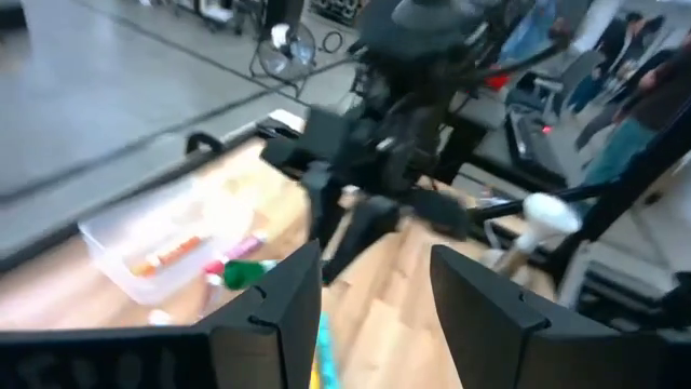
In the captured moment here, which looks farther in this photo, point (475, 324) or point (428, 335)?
point (428, 335)

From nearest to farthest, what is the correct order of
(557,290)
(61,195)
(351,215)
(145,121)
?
(351,215) → (557,290) → (61,195) → (145,121)

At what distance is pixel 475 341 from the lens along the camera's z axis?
78mm

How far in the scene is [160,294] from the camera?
1.458 ft

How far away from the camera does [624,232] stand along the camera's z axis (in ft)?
9.302

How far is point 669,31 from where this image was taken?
3.728 metres

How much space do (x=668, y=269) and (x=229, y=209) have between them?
3.283m

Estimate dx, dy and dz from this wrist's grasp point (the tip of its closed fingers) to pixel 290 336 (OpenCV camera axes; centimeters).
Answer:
(-2.1, 0.8, -4.2)

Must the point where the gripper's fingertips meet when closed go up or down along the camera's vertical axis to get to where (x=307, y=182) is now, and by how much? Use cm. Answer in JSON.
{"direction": "up", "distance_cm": 3.2}

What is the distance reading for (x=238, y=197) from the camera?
0.636 metres

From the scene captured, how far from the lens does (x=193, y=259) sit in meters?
0.499

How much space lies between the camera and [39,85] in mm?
2195

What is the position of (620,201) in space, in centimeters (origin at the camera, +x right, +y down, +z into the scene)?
(47.4, 0.7, 60.4)

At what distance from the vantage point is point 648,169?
1.861 ft

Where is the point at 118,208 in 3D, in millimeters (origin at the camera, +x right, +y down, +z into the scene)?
(-341, 15, 513)

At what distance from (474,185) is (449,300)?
0.924 metres

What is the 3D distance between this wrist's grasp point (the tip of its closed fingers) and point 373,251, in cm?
52.5

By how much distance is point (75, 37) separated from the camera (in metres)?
2.856

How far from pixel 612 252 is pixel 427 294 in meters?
2.684

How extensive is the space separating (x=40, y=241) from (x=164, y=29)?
3.892 meters

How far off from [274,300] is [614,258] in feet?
10.179

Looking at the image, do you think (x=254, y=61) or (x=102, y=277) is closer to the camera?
(x=102, y=277)

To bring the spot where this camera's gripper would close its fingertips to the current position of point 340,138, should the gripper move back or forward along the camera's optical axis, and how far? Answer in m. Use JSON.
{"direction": "forward", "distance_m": 0.122}

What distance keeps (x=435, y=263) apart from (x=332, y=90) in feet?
11.837

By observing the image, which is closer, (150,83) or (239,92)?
(150,83)

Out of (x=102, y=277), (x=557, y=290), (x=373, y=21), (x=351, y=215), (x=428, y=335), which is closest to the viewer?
(x=373, y=21)

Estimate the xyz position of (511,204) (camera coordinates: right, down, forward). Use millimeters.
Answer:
(325, 14, 697)
